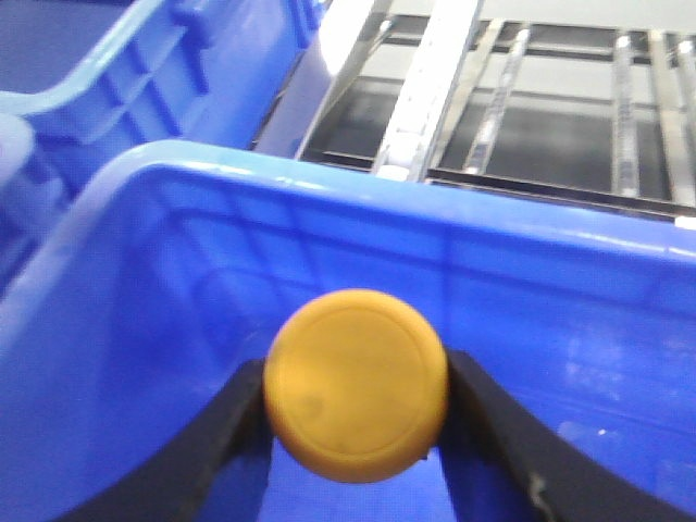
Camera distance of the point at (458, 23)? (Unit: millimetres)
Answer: 505 mm
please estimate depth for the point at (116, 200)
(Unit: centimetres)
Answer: 21 cm
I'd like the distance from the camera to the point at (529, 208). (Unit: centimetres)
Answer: 18 cm
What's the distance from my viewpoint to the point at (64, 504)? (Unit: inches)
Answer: 8 in
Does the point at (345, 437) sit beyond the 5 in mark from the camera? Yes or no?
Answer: no
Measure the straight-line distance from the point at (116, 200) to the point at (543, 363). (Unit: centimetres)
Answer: 20 cm
